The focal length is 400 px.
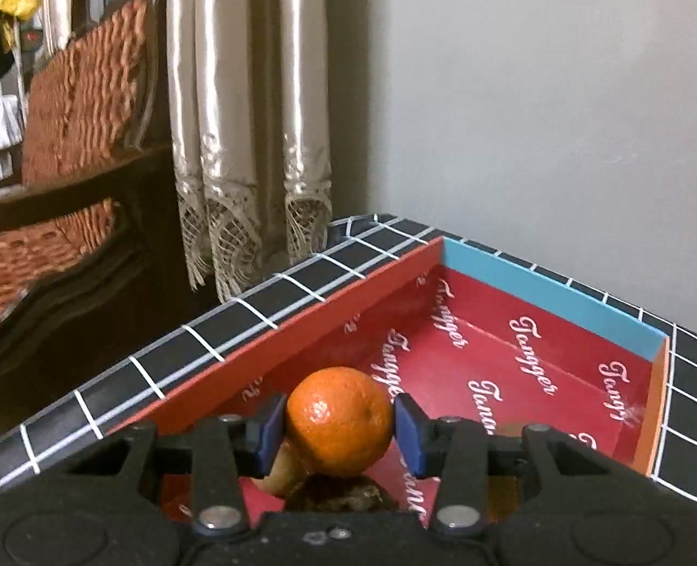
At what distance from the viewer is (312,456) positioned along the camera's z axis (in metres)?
0.114

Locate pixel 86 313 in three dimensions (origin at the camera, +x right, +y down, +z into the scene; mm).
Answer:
(-401, 42, 526)

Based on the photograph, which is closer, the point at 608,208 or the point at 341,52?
the point at 608,208

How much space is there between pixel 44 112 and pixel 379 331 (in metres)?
1.454

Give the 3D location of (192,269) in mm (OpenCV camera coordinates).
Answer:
(-220, -21, 541)

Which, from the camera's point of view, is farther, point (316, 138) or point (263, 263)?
point (263, 263)

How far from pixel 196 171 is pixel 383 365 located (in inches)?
14.44

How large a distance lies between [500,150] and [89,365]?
2.140ft

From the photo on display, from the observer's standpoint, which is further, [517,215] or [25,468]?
[517,215]

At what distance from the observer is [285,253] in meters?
0.552

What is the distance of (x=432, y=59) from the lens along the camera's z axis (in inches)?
15.67

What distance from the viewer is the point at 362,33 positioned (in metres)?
0.437

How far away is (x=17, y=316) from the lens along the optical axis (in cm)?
45.7

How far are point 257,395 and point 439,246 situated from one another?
0.156 m

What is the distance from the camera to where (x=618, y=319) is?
7.93 inches

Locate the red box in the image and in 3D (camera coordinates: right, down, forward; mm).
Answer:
(556, 296), at (130, 7, 228)

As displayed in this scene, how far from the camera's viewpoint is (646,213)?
0.306 meters

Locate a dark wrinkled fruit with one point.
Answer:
(339, 496)

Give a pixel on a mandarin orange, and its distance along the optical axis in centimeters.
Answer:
(339, 418), 11.3 centimeters

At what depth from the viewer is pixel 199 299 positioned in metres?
0.576
